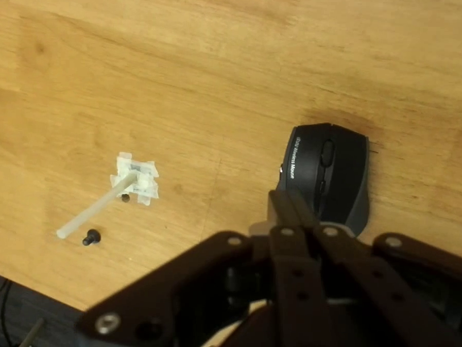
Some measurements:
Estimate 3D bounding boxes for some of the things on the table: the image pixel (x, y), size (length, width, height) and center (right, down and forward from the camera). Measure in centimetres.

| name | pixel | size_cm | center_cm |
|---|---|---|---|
| white wooden stick | [63, 232] | [1.9, 0.8, 9.9] | [-10.3, 2.1, 30.3] |

